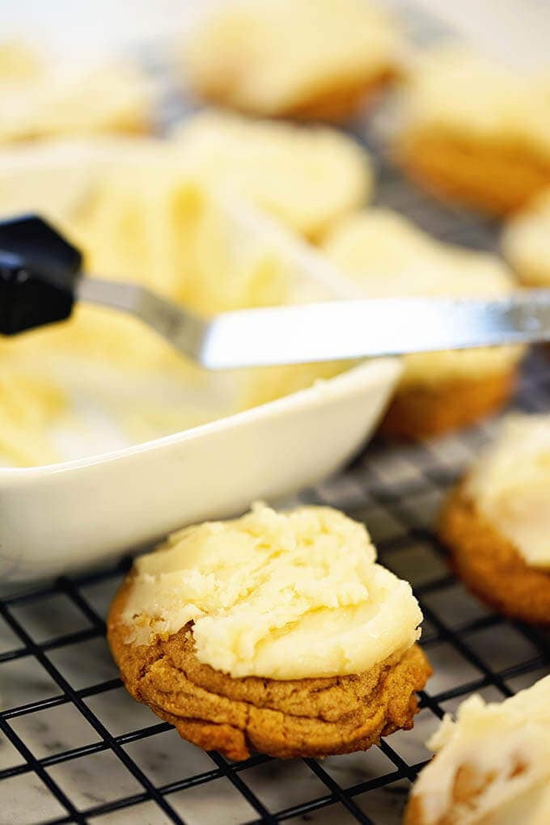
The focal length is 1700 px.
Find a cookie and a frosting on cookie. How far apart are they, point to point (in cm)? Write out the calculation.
Cookie: at (270, 636), depth ≈ 35.2 cm
Frosting on cookie: at (276, 595), depth ≈ 35.8 cm
Offset in the image plane ≈ 0.8 cm
Depth offset = 35.8 - 35.2 = 0.6 cm
Distance = sqrt(offset in the image plane^2 + depth offset^2) = sqrt(0.8^2 + 0.6^2) = 1.0 cm
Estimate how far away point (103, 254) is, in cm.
46.7
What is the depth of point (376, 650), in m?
0.354
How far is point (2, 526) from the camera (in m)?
0.362
